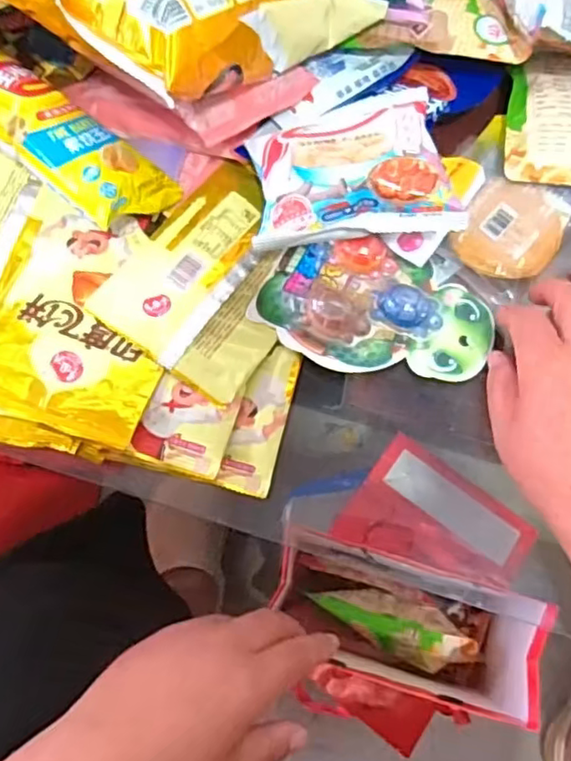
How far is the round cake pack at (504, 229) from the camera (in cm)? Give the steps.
Endpoints: (539, 186), (482, 276)
Physical span ≈ 7.2 cm
Apparent span = √((539 - 482)² + (276 - 186)²) = 107 px
Focal length ≈ 610 px
Distance = focal length · physical span / apparent span = 610 · 7.2 / 107 = 41.0 cm
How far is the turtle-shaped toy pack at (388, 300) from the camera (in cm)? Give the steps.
Endpoints: (268, 279), (493, 347)
Physical span ≈ 15.3 cm
Apparent span = √((493 - 268)² + (347 - 279)²) = 235 px
Distance = focal length · physical span / apparent span = 610 · 15.3 / 235 = 39.7 cm
